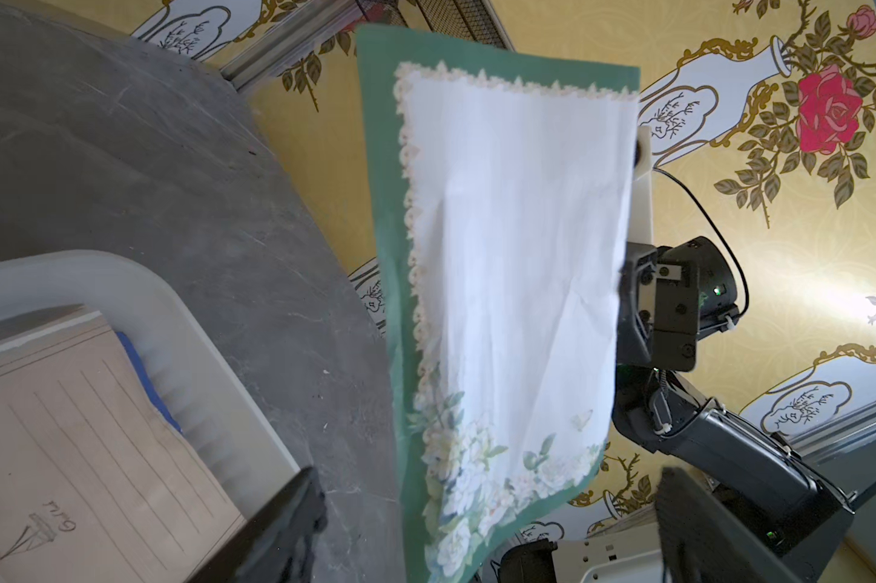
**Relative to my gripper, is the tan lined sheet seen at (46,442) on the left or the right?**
Left.

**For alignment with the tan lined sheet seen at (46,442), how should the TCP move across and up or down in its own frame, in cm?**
Left 24.8 centimetres, down 10.2 centimetres.

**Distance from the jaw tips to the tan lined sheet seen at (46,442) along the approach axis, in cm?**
9.8 centimetres.

